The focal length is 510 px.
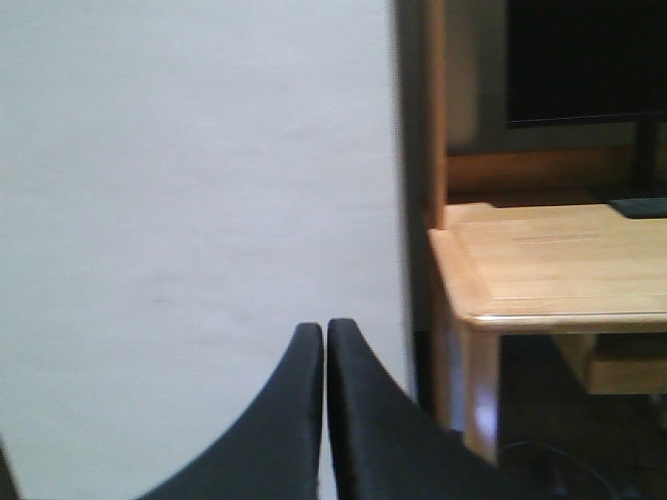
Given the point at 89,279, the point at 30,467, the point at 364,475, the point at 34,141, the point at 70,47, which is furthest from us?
the point at 30,467

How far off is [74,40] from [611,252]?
0.859m

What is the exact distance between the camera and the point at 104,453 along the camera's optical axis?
44.37 inches

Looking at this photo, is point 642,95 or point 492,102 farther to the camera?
point 492,102

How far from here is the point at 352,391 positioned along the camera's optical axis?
0.285ft

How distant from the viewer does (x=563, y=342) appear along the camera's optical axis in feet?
2.121

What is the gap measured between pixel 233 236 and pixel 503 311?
486mm

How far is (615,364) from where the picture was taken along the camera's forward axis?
605 millimetres

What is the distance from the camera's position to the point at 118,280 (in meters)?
0.965

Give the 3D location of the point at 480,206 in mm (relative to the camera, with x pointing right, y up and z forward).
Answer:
(296, 40, 983)

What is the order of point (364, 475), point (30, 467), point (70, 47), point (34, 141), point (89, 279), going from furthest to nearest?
point (30, 467)
point (89, 279)
point (34, 141)
point (70, 47)
point (364, 475)

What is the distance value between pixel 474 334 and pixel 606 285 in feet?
0.578

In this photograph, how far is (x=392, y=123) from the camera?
2.684ft

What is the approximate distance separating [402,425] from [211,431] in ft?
3.606

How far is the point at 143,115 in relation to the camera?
2.782 feet

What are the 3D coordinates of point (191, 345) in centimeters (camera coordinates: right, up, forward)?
(-25.5, -22.6, 100.1)

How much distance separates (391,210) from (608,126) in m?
0.499

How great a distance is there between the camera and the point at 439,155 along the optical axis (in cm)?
82.9

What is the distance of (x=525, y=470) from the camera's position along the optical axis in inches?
51.42

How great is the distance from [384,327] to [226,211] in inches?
13.83

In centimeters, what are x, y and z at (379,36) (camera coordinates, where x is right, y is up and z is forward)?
(8.3, 28.4, 77.3)

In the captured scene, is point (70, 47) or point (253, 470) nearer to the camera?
point (253, 470)

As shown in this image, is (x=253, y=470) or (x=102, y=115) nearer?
(x=253, y=470)
